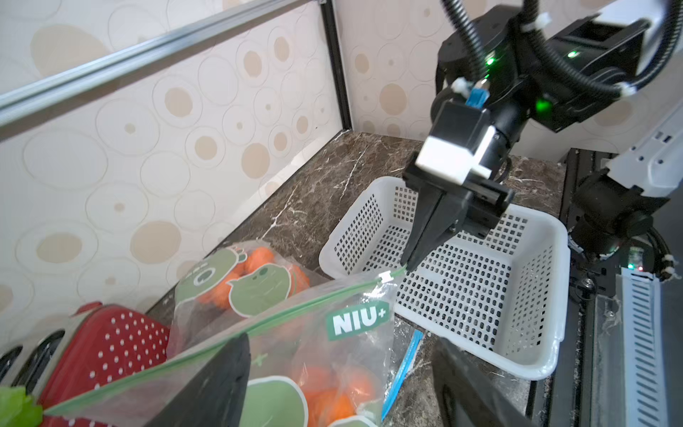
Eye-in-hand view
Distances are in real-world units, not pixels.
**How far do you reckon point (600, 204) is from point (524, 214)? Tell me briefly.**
About 98 millimeters.

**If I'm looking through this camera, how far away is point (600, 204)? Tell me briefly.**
Roughly 372 millimeters from the viewpoint.

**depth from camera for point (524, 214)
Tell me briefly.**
That's 414 millimeters.

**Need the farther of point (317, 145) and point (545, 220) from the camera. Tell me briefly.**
Probably point (317, 145).

